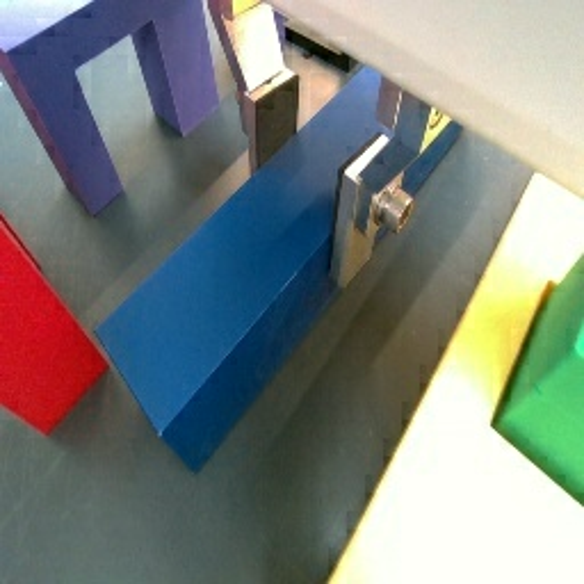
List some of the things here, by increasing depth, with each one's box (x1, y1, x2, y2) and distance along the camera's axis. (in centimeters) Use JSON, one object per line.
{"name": "green block", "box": [495, 256, 584, 504], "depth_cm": 6.7}
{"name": "red block", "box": [0, 217, 107, 433], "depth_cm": 12.5}
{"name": "purple arch block", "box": [0, 0, 219, 214], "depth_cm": 13.3}

